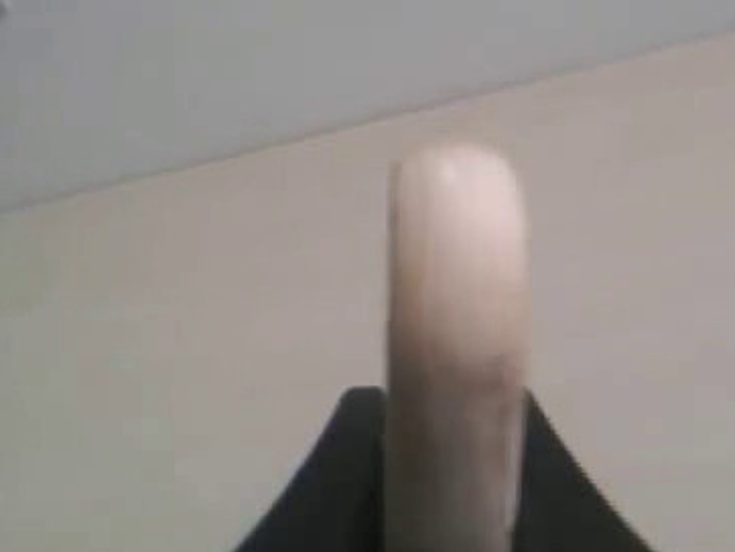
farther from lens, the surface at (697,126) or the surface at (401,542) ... surface at (697,126)
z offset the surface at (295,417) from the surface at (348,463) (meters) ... 0.306
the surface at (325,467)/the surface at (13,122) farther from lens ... surface at (13,122)
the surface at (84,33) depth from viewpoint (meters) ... 0.552
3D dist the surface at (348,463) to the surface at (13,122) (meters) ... 0.551
